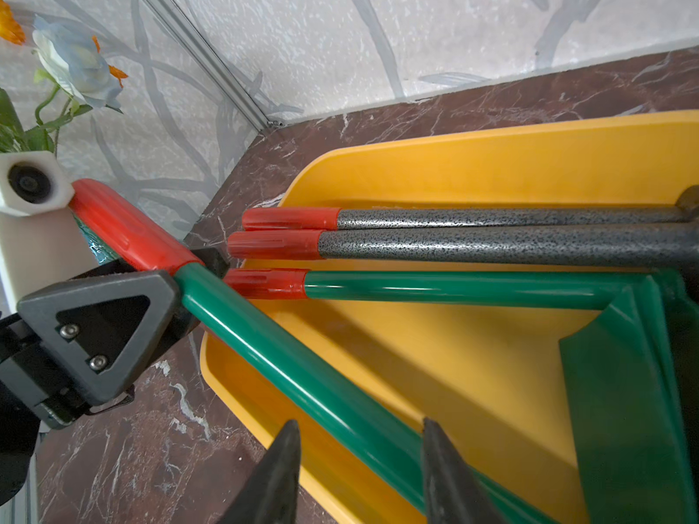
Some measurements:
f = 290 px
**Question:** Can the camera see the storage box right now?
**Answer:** yes

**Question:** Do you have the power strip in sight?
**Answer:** no

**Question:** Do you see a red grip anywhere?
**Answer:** yes

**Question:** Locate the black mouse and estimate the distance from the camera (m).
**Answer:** can't see any black mouse

